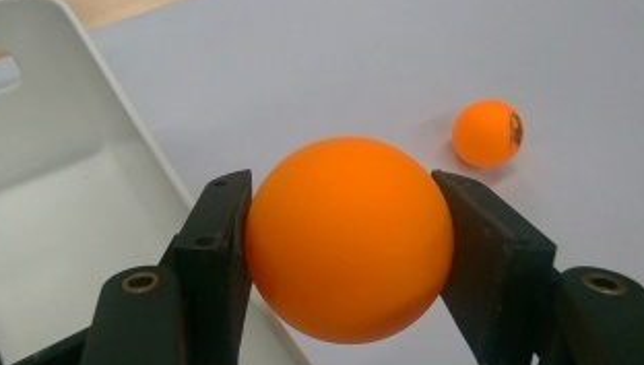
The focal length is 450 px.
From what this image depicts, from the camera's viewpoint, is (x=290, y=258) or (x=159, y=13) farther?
(x=159, y=13)

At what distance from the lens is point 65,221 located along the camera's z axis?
8.97 inches

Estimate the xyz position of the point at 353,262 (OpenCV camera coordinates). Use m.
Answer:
(0.005, 0.014, 0.077)

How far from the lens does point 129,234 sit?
228 mm

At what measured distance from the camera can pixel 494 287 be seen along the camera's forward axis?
76 millimetres

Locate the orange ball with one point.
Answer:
(349,240)

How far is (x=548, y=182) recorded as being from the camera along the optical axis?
0.289m

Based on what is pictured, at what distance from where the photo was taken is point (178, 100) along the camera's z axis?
0.292m

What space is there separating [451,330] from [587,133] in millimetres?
183

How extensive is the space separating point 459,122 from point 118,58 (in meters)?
0.231

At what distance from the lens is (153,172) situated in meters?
0.170

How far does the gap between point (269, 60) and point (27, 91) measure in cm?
15.8

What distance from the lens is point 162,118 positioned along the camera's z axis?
282 millimetres

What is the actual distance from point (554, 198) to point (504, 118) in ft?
0.210

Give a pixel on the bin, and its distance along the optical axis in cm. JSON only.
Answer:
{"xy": [13, 223], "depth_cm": 22.3}

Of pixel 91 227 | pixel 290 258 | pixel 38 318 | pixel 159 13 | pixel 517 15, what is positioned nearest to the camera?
pixel 290 258

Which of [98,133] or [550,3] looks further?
[550,3]

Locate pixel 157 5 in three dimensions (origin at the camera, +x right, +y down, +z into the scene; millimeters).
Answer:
(-138, -149, 374)

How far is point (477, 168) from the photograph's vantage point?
288 mm
